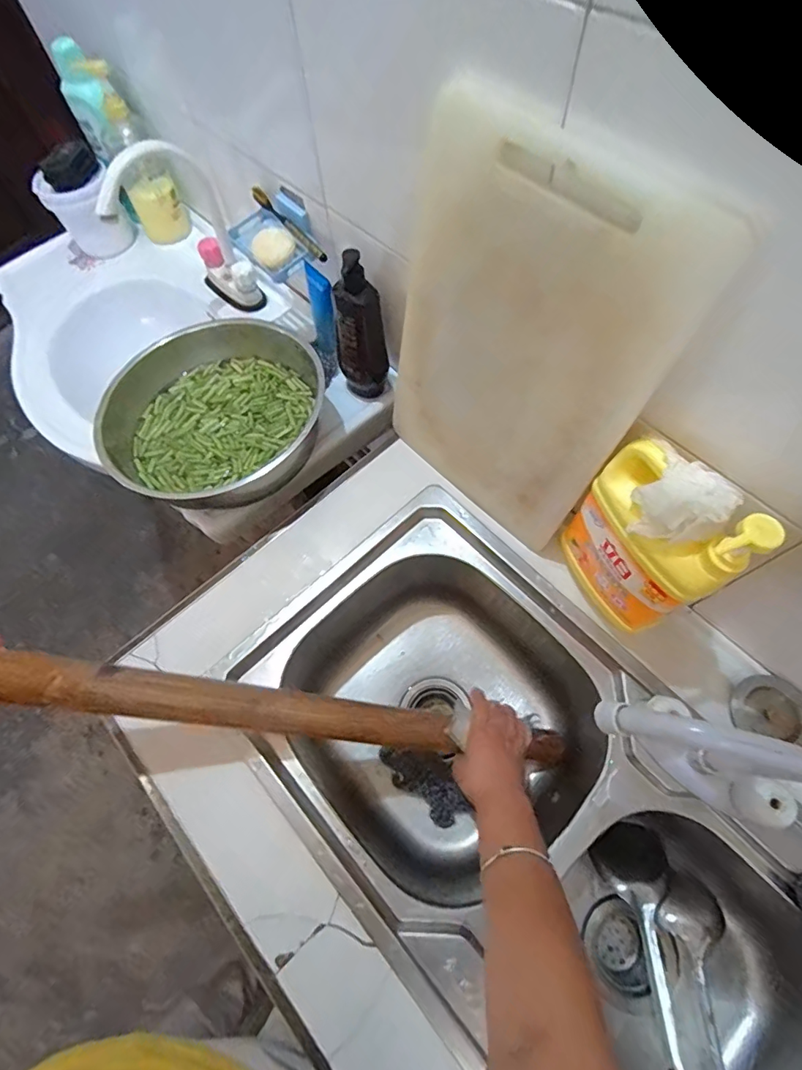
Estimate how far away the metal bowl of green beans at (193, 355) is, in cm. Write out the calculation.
Opposite edges: (96, 412), (320, 412)
Actual size ≈ 31.8 cm
Apparent size = 320 − 96 = 224 px
Focal length ≈ 480 px
Distance = focal length × actual size / apparent size = 480 × 31.8 / 224 = 68.1 cm
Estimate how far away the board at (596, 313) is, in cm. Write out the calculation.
Opposite edges: (650, 162), (436, 471)
Actual size ≈ 38.3 cm
Apparent size = √((650 − 436)² + (471 − 162)²) = 376 px
Distance = focal length × actual size / apparent size = 480 × 38.3 / 376 = 48.9 cm
